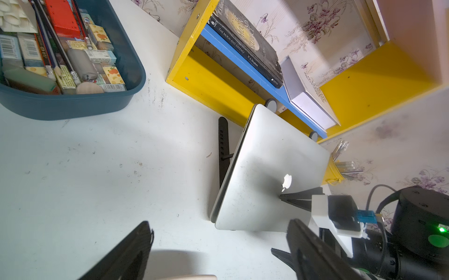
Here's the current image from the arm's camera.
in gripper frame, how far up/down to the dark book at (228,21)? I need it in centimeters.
It's 14.1 centimeters up in the gripper's frame.
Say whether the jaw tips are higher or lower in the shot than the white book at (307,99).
In the shot, the jaw tips appear lower than the white book at (307,99).
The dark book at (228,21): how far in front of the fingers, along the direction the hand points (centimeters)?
31.7 centimeters more.
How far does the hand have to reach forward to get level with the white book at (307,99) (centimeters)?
Roughly 35.3 centimeters.
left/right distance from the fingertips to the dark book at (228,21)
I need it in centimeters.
Just about 1.3 centimeters to the right.
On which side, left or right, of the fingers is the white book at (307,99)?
Right, no doubt.
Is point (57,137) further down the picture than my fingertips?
No.
